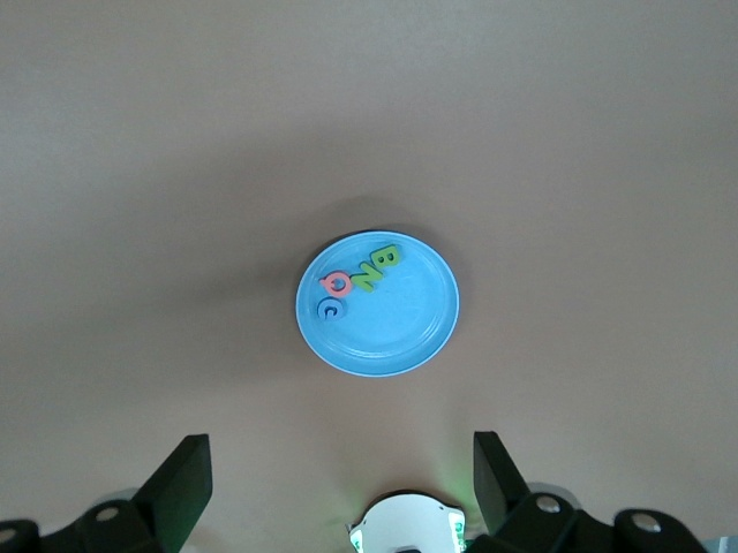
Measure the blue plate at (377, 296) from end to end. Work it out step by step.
Physical span ≈ 19.6 cm
Endpoints: (296, 304), (458, 304)
Span in pixels = 458 − 296 = 162 px
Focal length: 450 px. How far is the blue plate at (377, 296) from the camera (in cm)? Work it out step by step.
Depth = focal length × physical span / span in pixels = 450 × 19.6 / 162 = 54.4 cm
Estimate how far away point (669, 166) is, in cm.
50.7
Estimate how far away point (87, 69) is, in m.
0.45
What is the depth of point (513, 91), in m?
0.47
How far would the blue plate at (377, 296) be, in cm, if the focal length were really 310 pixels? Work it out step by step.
Depth = focal length × physical span / span in pixels = 310 × 19.6 / 162 = 37.5 cm
